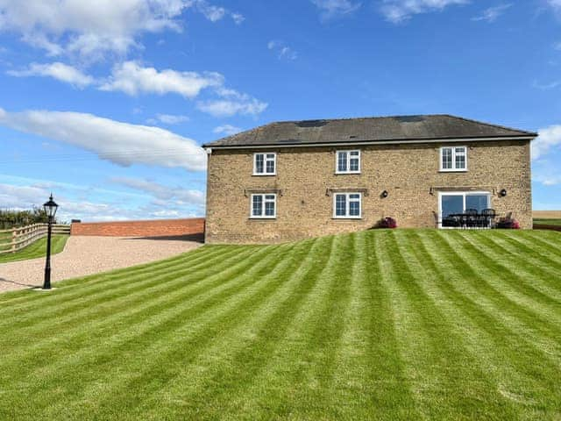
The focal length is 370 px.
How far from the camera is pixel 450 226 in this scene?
891 inches

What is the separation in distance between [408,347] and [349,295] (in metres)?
3.98

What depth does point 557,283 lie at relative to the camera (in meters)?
11.0

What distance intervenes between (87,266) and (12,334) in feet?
34.2

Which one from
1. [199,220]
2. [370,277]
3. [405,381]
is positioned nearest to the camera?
[405,381]

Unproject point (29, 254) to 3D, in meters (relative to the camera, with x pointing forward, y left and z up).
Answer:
(21.78, 14.72, -2.59)

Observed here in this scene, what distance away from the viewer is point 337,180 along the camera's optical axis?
25.0 meters

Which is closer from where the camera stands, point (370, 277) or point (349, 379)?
point (349, 379)

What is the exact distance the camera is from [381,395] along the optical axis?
466 centimetres

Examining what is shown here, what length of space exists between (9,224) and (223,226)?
25.6 meters

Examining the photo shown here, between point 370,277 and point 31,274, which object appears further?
point 31,274

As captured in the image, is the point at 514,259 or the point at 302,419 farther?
the point at 514,259

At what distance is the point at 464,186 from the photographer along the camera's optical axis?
23281 mm

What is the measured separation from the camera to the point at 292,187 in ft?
83.9

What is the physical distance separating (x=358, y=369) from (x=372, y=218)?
19558 mm

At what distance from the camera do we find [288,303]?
929 centimetres

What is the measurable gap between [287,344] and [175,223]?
33.5m

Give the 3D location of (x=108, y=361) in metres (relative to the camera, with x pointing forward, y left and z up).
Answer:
(5.77, 2.67, -2.35)

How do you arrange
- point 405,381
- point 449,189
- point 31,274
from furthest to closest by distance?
point 449,189 > point 31,274 > point 405,381

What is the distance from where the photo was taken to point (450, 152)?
77.7 feet

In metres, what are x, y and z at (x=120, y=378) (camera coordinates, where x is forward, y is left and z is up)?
(5.20, 2.24, -2.35)

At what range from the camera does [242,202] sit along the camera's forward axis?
86.2 feet

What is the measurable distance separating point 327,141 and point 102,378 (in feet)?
71.4
